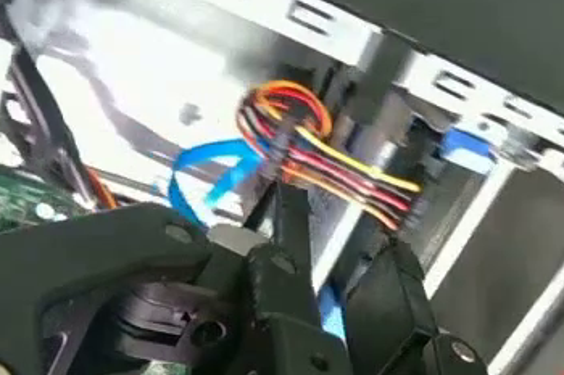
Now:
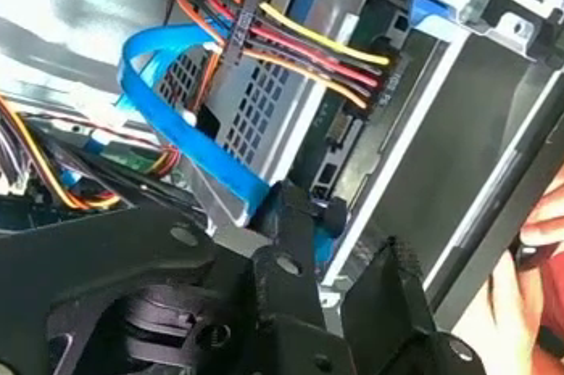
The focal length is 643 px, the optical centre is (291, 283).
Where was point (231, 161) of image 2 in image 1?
hidden
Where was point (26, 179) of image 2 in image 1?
hidden
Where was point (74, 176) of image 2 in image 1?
hidden
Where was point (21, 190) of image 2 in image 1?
hidden
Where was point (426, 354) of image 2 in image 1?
on the gripper
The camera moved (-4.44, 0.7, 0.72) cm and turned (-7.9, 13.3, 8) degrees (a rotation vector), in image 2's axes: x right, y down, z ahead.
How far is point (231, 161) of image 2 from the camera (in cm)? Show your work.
Same point in image 1: hidden, so can't triangulate
Depth by eye ≈ 16.4 cm
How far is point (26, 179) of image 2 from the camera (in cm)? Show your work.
Same point in image 1: hidden, so can't triangulate
Depth by eye ≈ 29.8 cm
